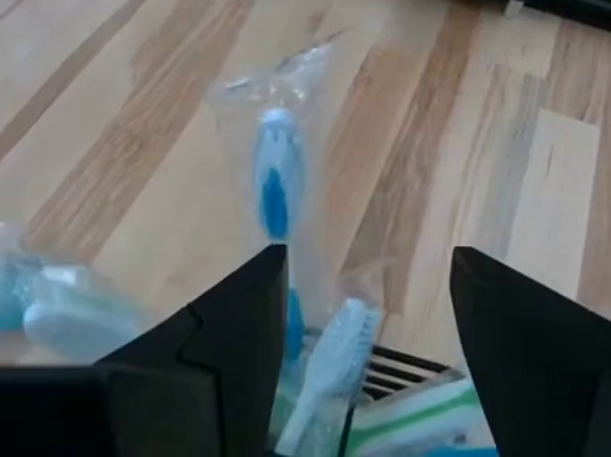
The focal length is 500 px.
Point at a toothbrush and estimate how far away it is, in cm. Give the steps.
Position in the image: (341, 353)
Endpoints: (306, 370), (351, 391)
Size in pixels = √((351 - 306)² + (391 - 370)²) = 50 px
True size ≈ 1.5 cm
Depth = focal length · true size / size in pixels = 500 · 1.5 / 50 = 15.0 cm
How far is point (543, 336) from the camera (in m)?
0.068
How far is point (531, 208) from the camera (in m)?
0.319
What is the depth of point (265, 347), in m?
0.084
